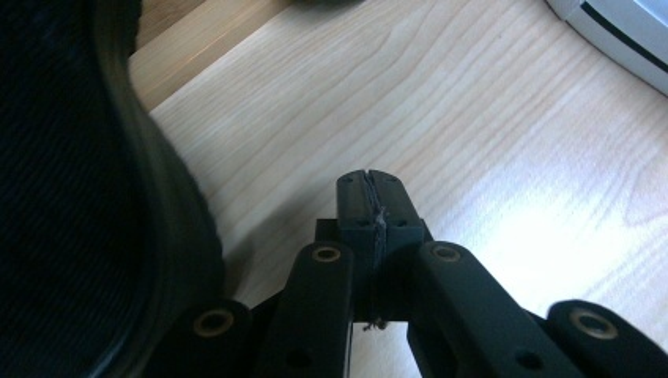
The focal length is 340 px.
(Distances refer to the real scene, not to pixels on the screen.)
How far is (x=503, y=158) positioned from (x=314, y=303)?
0.390 feet

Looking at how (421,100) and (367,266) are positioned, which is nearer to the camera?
(367,266)

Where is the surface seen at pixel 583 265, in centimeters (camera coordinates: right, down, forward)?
(9.9, 3.0, 13.3)

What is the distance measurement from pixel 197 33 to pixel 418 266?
14.1 cm

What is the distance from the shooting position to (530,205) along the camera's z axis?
0.459 ft

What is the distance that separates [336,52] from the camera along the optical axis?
15.8 centimetres

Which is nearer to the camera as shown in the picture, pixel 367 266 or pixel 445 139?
pixel 367 266

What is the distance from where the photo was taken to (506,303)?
0.06 meters

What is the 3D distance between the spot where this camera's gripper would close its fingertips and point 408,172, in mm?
41

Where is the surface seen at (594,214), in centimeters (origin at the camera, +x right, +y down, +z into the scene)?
(10.7, 1.1, 13.8)

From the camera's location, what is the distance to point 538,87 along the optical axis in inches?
6.01

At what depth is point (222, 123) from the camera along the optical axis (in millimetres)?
151

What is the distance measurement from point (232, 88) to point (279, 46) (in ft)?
0.10

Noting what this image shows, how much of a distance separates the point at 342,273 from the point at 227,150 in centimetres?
9.9

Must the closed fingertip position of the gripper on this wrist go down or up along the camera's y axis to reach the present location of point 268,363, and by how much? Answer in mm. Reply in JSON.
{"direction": "down", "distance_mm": 18}

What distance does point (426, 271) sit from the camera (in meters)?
0.07

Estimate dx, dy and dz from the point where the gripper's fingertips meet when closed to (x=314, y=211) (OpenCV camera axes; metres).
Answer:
(-0.018, 0.003, 0.029)

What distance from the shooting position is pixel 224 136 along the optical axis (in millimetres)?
150

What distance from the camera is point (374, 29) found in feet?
0.53

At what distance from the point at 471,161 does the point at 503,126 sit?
2.2 centimetres

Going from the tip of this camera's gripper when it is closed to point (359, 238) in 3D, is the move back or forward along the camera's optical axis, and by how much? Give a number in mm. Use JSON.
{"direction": "back", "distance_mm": 33}

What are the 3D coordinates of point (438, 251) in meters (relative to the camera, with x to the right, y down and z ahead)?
(0.024, 0.014, 0.076)

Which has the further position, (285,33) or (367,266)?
(285,33)

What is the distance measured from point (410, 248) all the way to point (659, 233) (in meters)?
0.12

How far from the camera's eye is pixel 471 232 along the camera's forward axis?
5.43 inches
